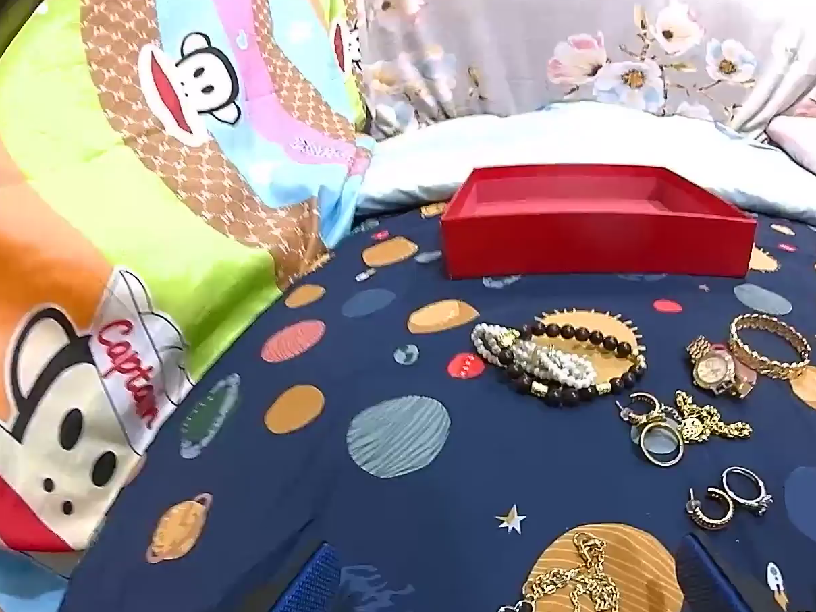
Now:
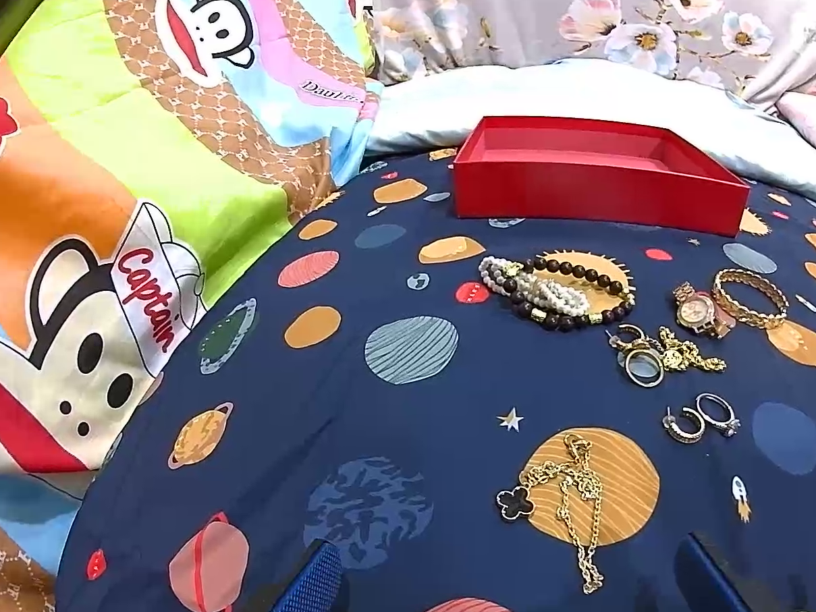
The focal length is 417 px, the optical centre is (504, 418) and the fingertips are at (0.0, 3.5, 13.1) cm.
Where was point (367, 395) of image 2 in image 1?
[352, 490]
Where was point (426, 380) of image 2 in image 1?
[415, 472]
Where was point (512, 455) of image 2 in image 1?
[514, 563]
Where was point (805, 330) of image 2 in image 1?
out of view
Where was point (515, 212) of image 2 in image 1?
[511, 268]
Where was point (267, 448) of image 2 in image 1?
[245, 548]
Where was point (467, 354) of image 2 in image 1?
[461, 440]
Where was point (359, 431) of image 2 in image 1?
[342, 534]
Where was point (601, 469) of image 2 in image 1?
[618, 572]
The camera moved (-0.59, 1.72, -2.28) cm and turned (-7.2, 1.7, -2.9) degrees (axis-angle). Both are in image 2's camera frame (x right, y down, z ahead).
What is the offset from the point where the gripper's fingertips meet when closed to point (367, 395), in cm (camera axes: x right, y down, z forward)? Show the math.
Same point in image 1: (352, 490)
Lens distortion: too large to triangulate
Depth ≈ 18.7 cm
Right of the camera ≈ -6.4 cm
Down from the camera ≈ -1.1 cm
Offset = (right, down, depth) - fingertips = (-6.4, -1.1, 18.7) - (0.0, 3.5, 13.1) = (-6.4, -4.6, 5.6) cm
Between the fingers? no
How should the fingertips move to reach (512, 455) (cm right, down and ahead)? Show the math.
Same point in image 1: (514, 563)
Lens distortion: too large to triangulate
Depth ≈ 16.6 cm
Right of the camera = (x - centre x) * depth / focal length = (512 - 504) * 16.6 / 417 = 0.3 cm
Down from the camera = (y - centre y) * depth / focal length = (455 - 418) * 16.6 / 417 = 1.5 cm
Offset = (right, down, depth) - fingertips = (0.3, 1.5, 16.6) - (0.0, 3.5, 13.1) = (0.3, -2.0, 3.5) cm
Between the fingers? no
